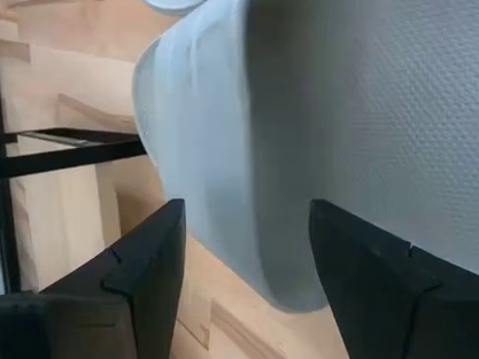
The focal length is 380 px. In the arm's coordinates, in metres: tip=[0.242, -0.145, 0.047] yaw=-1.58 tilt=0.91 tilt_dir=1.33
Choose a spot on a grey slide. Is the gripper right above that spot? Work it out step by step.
Grey slide: at (375, 88)
Going straight down, the gripper lands at: (256, 212)
Offset right in the image ~ 0.020 m
Offset up in the image ~ 0.035 m
Image right, in the arm's axes = (cos(yaw), sin(yaw)) = (cos(-1.58), sin(-1.58)) = (-0.009, -1.000)
Image up, in the arm's axes = (-sin(yaw), cos(yaw)) = (1.000, -0.009)
Move = offset right * image right + offset up * image up = 0.020 * (-0.009, -1.000) + 0.035 * (1.000, -0.009) = (0.035, -0.020) m
Target = tip + move = (0.242, -0.145) + (0.035, -0.020) = (0.277, -0.165) m
Distance to move = sqrt(0.035**2 + (-0.020)**2) = 0.040 m
Lined up (within 0.02 m)? 0.040 >= 0.02, so no
